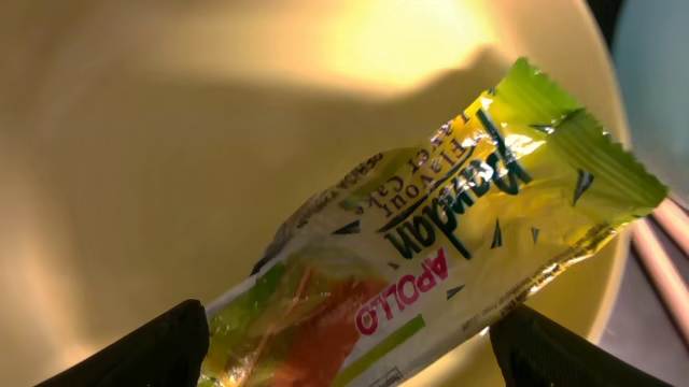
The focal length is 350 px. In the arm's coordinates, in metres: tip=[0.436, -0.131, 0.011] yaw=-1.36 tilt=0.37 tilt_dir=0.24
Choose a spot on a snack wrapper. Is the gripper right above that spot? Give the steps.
Snack wrapper: pixel (412, 253)
Going straight down, the gripper lands at: (343, 317)
Offset right in the image ≈ 0.019 m
Offset up in the image ≈ 0.020 m
Image right, in the arm's axes = (cos(yaw), sin(yaw)) = (cos(-1.36), sin(-1.36)) = (0.209, -0.978)
Image up, in the arm's axes = (-sin(yaw), cos(yaw)) = (0.978, 0.209)
Move = offset right * image right + offset up * image up = 0.019 * (0.209, -0.978) + 0.020 * (0.978, 0.209) = (0.024, -0.014) m
Goal = tip + move = (0.436, -0.131) + (0.024, -0.014) = (0.460, -0.145) m
Length of the move = sqrt(0.024^2 + (-0.014)^2) = 0.028 m
Lined up (within 0.02 m)? 0.028 >= 0.02, so no
